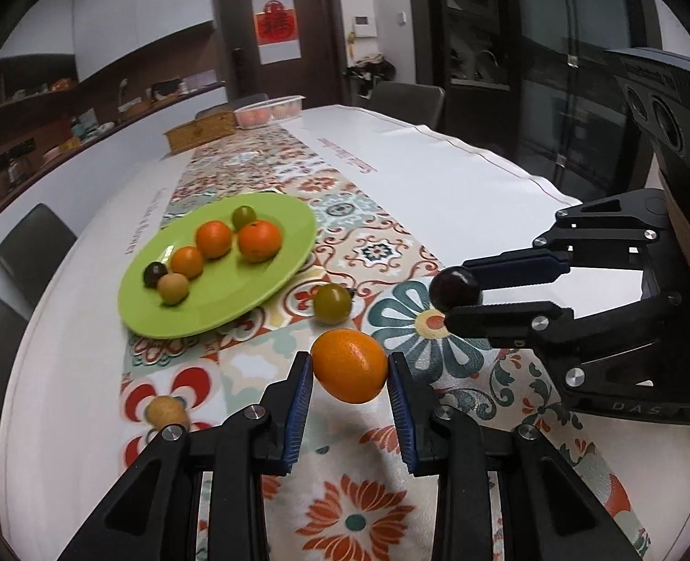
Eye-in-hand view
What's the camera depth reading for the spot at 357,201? ~32.6 cm
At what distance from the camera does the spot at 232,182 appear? ~43.8 cm
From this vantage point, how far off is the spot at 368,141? ~52.8 cm
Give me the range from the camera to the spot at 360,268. ~23.5 cm
